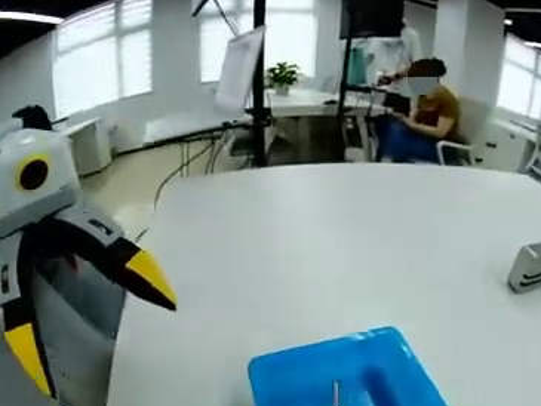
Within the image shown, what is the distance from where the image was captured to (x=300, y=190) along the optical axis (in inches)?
24.19

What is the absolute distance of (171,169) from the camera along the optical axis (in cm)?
304.4

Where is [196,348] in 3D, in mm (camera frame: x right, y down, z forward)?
(-76, 135, 273)

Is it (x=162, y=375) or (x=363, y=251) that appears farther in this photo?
(x=363, y=251)

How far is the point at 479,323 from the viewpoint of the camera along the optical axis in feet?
0.895

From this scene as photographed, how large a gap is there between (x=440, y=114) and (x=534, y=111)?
12.284 ft

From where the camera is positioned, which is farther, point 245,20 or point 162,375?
point 245,20

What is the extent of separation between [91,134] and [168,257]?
3.435m

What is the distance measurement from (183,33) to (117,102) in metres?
1.146

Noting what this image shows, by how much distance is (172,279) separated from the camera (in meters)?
0.375

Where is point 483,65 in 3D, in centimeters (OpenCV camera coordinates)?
(234.7, -183.9, 286.7)

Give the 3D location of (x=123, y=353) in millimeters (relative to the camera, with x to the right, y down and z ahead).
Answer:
(-156, 139, 268)

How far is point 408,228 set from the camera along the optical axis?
1.532 feet

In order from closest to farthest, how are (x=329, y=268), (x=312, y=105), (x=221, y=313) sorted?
(x=221, y=313) → (x=329, y=268) → (x=312, y=105)

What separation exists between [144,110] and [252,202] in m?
3.699

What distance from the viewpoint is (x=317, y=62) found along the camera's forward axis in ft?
11.993

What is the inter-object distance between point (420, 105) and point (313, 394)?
82.44 inches

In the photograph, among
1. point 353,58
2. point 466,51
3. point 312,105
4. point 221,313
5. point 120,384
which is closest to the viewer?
point 120,384

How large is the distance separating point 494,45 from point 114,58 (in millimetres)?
4502

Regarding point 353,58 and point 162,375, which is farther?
point 353,58

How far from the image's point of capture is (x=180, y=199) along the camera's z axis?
0.610 meters

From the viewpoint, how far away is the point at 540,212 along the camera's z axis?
56.3 cm

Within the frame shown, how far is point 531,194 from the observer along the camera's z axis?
0.670 m
